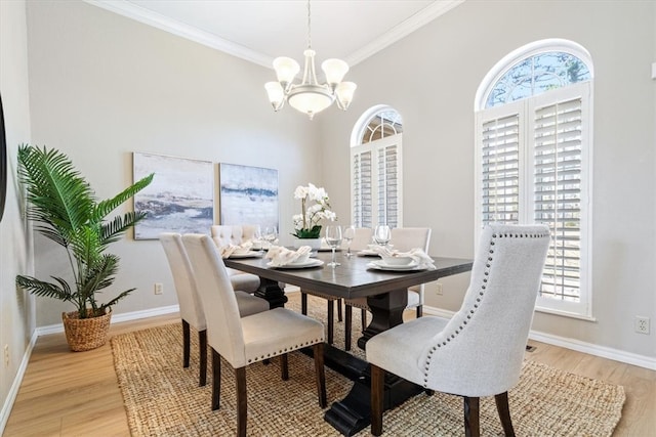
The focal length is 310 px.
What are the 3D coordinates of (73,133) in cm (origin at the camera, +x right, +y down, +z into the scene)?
(-249, -83, 306)

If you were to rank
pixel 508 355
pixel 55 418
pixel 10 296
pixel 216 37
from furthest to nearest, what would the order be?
pixel 216 37 > pixel 10 296 > pixel 55 418 > pixel 508 355

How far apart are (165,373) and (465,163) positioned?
318 centimetres

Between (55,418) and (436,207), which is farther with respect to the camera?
(436,207)

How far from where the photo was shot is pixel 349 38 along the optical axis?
396cm

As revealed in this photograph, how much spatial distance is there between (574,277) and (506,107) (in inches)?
62.0

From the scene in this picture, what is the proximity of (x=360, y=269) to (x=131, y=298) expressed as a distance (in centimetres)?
286

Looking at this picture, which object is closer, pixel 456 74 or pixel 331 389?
pixel 331 389

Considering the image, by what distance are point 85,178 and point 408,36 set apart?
3855mm

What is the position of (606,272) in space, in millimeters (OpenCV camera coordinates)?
(2079, 406, 2336)

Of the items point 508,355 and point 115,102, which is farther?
point 115,102

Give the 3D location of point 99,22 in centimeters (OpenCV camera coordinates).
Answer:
(-234, -202, 321)

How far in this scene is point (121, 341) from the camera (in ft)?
8.93

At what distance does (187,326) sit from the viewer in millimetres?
2193

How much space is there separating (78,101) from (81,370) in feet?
8.20

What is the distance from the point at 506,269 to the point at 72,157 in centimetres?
377

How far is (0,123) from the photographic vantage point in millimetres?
1760

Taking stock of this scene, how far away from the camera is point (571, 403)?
173 centimetres

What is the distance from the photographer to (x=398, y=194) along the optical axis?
12.7 ft

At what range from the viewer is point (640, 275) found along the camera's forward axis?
2188 mm

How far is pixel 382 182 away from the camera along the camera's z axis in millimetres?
4109

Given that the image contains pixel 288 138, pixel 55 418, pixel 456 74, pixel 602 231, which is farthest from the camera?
pixel 288 138

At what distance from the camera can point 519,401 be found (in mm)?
1764
